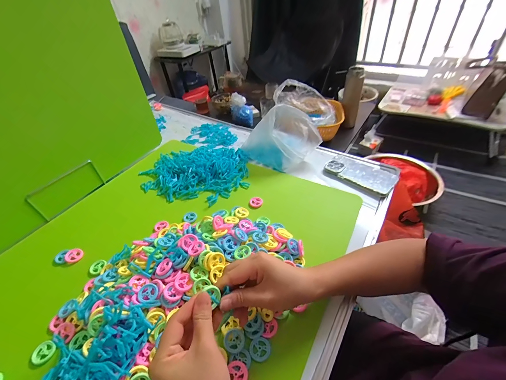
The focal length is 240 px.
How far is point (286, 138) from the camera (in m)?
0.590
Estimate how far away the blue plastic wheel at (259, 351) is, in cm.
34.4
